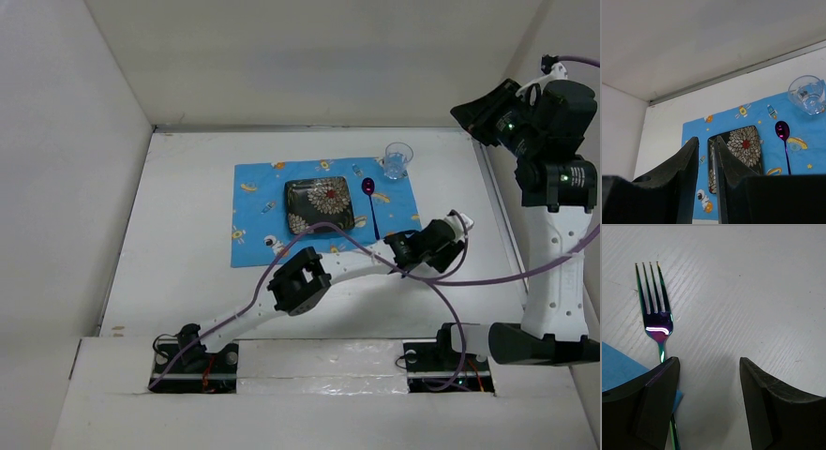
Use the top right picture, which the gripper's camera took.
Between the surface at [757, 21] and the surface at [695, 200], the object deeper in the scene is the surface at [695, 200].
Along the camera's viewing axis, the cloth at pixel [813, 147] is 509 millimetres out.
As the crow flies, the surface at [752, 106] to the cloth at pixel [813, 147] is 233 millimetres.
